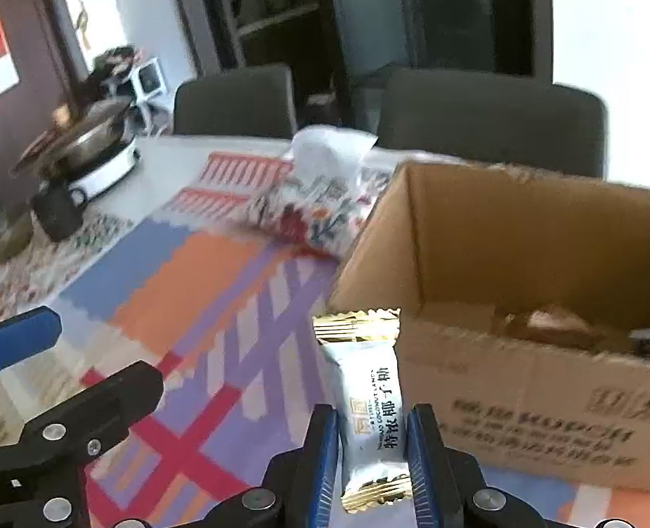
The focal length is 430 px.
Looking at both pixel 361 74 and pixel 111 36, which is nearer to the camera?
pixel 361 74

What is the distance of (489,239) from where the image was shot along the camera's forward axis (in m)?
0.31

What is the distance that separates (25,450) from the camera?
0.08m

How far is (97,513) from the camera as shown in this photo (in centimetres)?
29.2

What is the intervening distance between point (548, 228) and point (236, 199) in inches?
18.54

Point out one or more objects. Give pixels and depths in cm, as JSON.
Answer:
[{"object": "white snack packet", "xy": [371, 400], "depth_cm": 11.5}, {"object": "open cardboard box", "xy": [549, 400], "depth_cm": 18.2}]

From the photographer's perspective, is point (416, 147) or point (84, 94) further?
point (84, 94)

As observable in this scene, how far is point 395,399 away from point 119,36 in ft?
8.40

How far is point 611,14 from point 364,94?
996 millimetres

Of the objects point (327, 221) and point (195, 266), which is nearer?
point (327, 221)

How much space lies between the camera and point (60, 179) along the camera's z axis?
72.8cm

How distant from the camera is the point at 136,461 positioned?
12.91 inches

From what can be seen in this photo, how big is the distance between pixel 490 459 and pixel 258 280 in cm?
31.2

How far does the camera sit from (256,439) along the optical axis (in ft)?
1.07

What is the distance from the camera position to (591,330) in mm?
272

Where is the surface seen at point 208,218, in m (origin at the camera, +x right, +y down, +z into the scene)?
(-0.171, -0.068, 0.619)

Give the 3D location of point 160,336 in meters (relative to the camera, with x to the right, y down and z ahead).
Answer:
(-0.181, 0.076, 0.446)

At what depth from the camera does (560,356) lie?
159 mm
